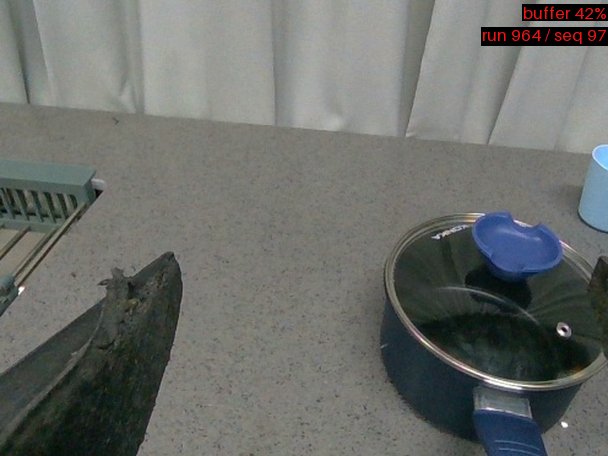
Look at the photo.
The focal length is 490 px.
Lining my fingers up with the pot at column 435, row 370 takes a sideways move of 0.06 m to the right.
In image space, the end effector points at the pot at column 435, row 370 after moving down.
